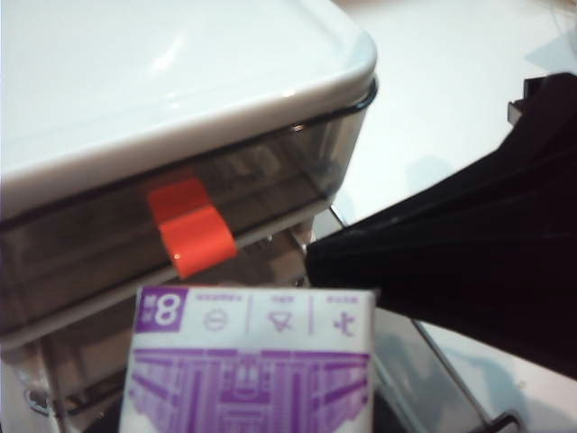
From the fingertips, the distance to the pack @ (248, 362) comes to 0.023m.
